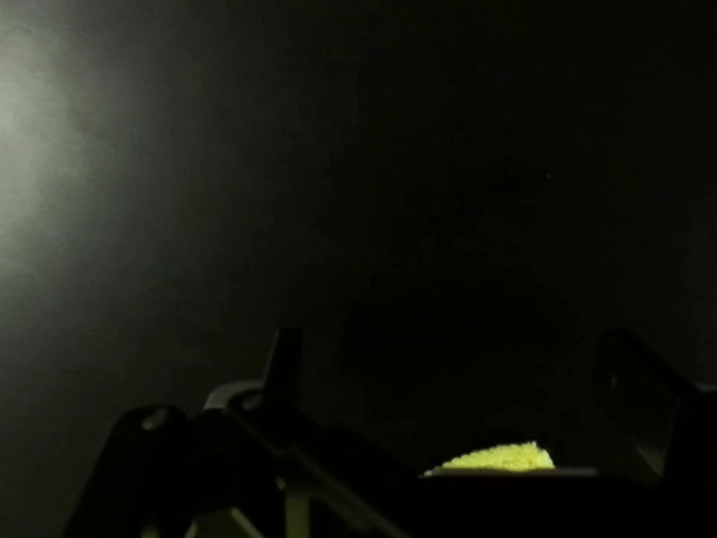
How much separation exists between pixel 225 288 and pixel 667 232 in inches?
5.52

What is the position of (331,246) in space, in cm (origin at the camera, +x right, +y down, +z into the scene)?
(-0.9, -0.7, 17.4)

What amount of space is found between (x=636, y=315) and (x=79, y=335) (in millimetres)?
183

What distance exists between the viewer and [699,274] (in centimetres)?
17.5

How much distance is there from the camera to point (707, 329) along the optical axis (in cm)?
17.9

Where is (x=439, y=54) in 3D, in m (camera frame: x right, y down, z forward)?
(0.024, -0.063, 0.162)

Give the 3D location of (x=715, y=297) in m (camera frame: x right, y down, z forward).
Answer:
(0.114, 0.009, 0.177)

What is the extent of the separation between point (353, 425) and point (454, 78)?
116mm

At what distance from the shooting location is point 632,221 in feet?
0.56

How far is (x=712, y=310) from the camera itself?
17.8 cm

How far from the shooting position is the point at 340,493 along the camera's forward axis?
0.08 m

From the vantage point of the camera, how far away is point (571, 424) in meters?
0.19

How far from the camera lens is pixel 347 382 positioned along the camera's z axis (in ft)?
0.60

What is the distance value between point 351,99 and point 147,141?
6.4cm

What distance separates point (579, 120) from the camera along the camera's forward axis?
16.5 cm

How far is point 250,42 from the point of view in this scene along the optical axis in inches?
6.41

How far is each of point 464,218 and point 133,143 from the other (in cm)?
10.5

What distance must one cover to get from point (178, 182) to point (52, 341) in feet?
0.23
